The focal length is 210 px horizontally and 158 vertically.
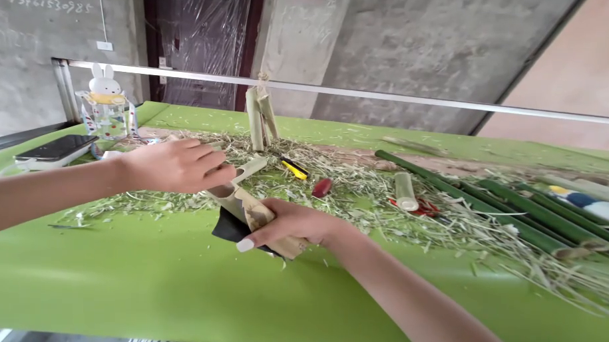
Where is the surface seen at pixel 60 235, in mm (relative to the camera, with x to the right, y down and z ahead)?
(-306, 116, 216)

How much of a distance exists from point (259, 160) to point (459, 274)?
39.0cm

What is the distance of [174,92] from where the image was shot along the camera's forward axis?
178.1 cm

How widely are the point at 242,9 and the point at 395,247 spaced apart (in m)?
2.296

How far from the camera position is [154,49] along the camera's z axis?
1.466m

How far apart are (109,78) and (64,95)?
12.98 inches

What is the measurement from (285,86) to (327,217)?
1.932 feet

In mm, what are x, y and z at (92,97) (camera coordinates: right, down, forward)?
(-530, -244, 395)

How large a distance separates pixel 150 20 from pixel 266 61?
109.7 cm

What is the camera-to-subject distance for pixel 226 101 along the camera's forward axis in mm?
1959

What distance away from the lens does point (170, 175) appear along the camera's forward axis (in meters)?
0.178

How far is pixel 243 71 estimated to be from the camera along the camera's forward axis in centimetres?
174.8

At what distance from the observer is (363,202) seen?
0.502 meters

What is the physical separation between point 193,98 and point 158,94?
36.7 centimetres

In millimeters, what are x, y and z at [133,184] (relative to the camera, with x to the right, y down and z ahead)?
(-162, 20, 175)

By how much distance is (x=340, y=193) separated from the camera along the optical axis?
0.510m

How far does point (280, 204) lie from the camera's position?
27.1cm

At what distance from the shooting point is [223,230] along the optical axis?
219 mm
